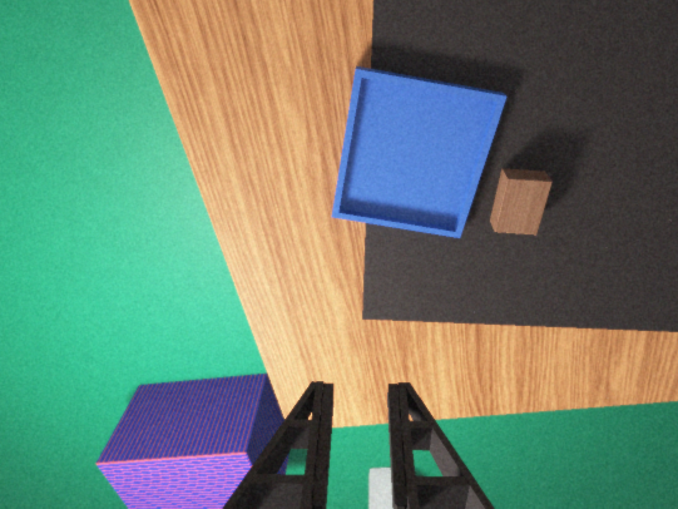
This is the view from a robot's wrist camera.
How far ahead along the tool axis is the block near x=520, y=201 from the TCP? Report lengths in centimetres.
27.8 centimetres

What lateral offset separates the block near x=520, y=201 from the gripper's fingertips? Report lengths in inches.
5.4 inches right

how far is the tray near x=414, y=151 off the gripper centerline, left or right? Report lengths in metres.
0.044 metres right

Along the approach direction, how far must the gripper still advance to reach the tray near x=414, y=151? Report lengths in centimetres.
29.8 centimetres

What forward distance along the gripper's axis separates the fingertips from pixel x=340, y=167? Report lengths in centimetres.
29.2 centimetres

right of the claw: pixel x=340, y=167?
nope

